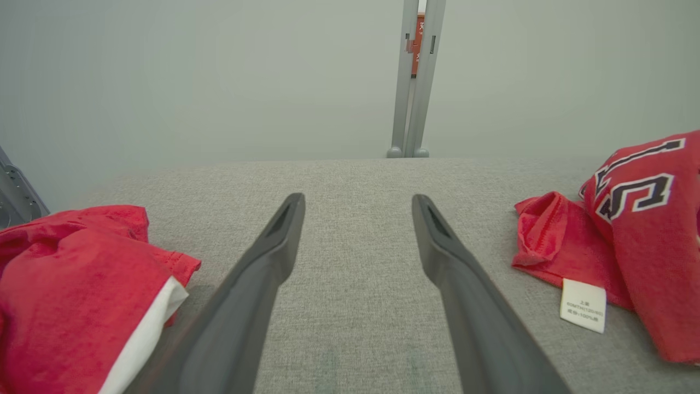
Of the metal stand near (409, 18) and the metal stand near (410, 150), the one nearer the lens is the metal stand near (409, 18).
